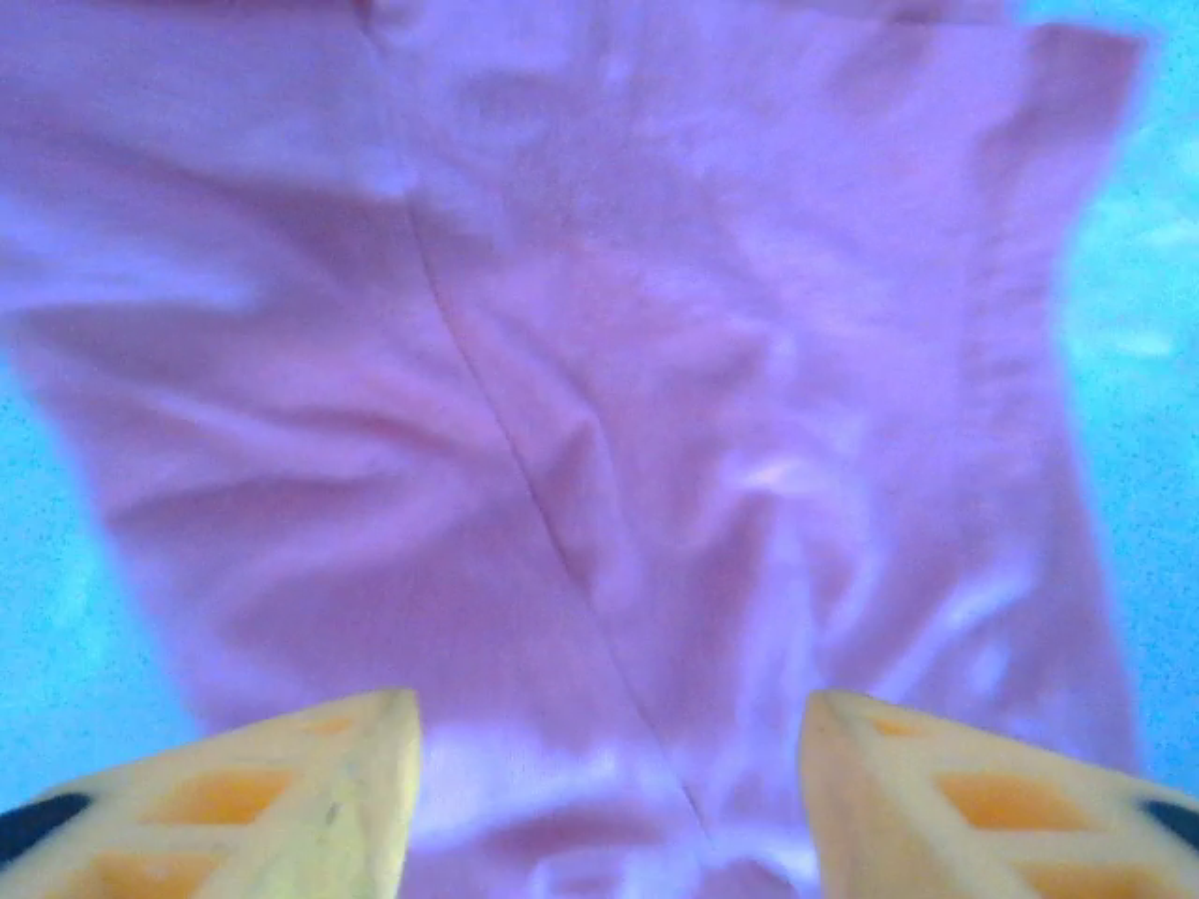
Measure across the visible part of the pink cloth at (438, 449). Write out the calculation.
Real size ≈ 25.9 cm
Endpoints: (72, 449), (1070, 449)
Size in the image = 1070 - 72 = 998 px
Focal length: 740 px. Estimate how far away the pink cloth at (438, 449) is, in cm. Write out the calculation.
Distance from the camera = focal length × real size / size in the image = 740 × 25.9 / 998 = 19.2 cm
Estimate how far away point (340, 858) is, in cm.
7.2
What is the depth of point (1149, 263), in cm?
22.1
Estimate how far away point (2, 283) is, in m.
0.143
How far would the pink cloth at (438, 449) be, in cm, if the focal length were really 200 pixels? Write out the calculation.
Distance from the camera = focal length × real size / size in the image = 200 × 25.9 / 998 = 5.2 cm
